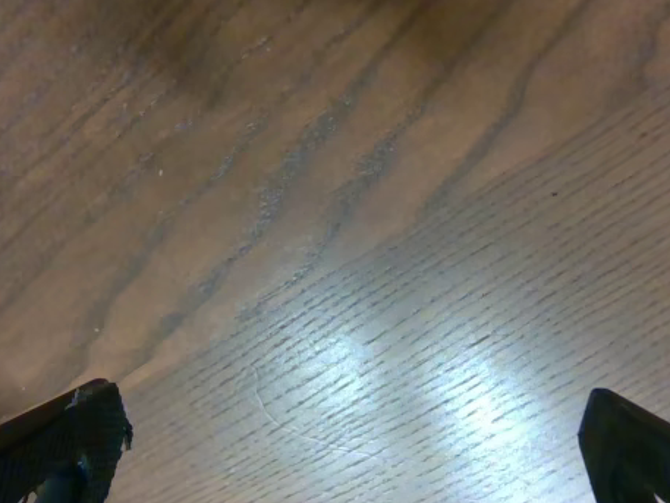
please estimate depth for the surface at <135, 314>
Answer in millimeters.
182
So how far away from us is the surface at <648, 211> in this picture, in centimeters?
15.5
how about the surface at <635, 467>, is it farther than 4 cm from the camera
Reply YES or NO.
YES
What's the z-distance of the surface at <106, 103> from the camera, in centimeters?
15.6
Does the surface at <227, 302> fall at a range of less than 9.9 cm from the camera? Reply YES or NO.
NO
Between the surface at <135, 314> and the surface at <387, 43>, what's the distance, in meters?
0.132
